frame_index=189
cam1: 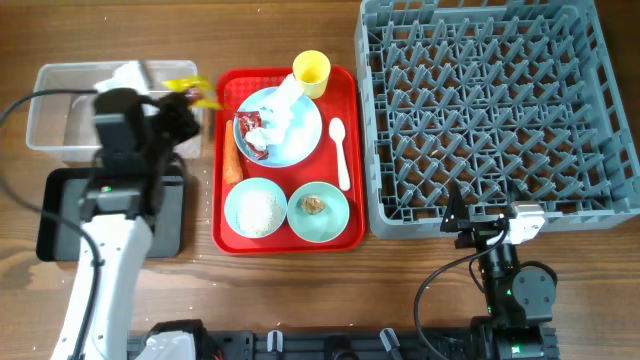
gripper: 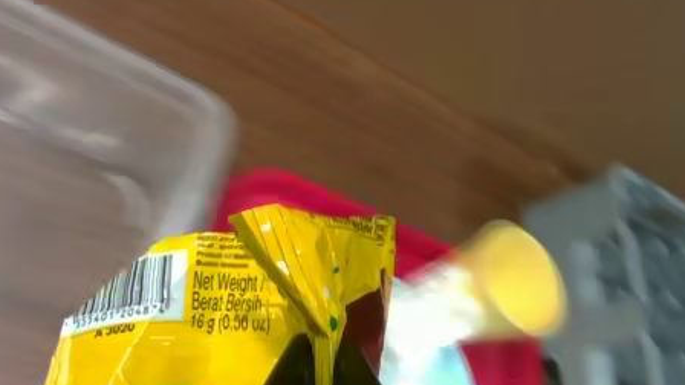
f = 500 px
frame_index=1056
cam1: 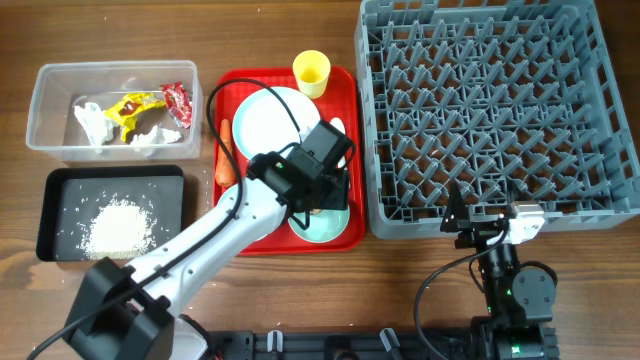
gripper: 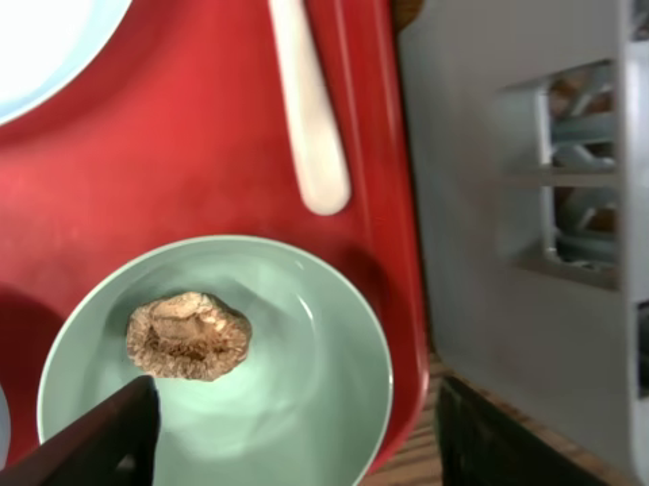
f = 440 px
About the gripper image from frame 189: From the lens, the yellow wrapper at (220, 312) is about 11.9cm away.
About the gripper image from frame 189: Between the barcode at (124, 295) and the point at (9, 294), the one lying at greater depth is the point at (9, 294).
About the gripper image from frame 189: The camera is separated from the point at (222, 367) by 11.3cm.
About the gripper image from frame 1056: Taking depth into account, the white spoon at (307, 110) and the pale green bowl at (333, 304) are 7.9cm apart.
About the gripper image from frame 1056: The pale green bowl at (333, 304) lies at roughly 17.4cm from the camera.
